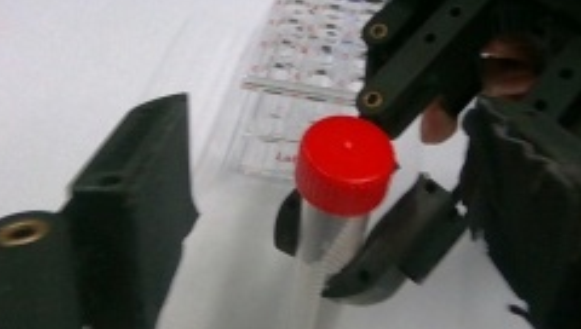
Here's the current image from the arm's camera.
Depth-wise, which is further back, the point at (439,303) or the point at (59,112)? the point at (59,112)
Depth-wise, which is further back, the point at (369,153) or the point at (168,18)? the point at (168,18)
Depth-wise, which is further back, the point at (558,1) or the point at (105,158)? the point at (558,1)
